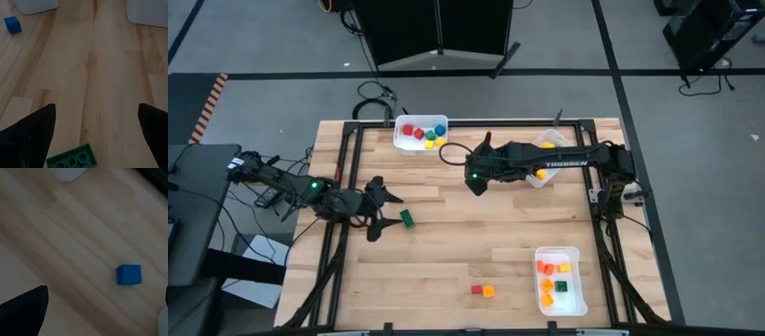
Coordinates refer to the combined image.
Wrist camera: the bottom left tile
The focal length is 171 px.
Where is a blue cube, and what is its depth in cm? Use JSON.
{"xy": [128, 274], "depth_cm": 25.6}
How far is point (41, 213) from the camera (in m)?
0.28
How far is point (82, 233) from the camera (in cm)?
28.7
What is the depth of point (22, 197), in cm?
28.0
